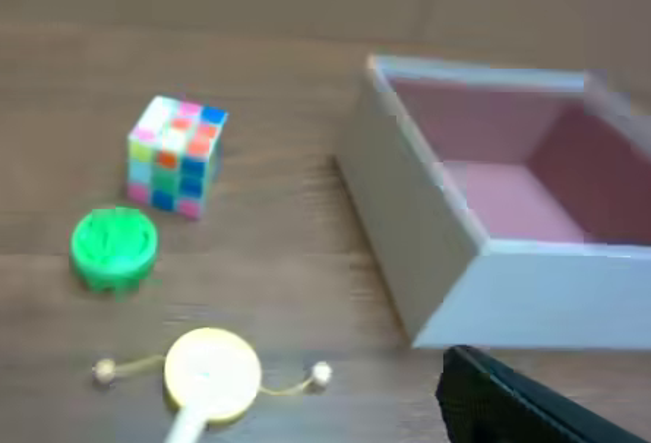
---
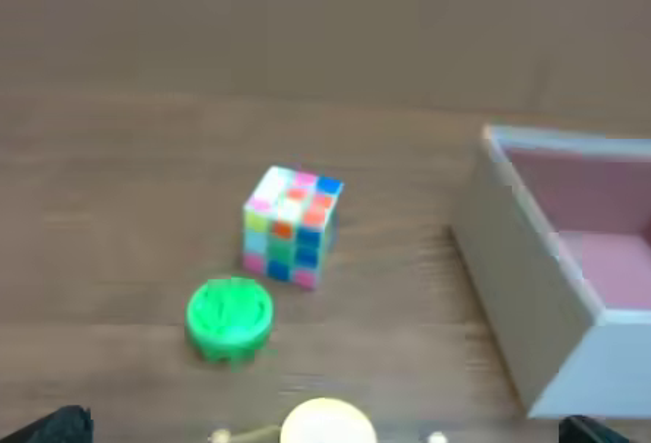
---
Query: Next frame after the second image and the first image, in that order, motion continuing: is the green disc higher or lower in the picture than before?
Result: higher
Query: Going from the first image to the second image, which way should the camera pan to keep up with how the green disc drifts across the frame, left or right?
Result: right
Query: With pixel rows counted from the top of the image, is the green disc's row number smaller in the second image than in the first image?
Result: no
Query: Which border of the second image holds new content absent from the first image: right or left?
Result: left
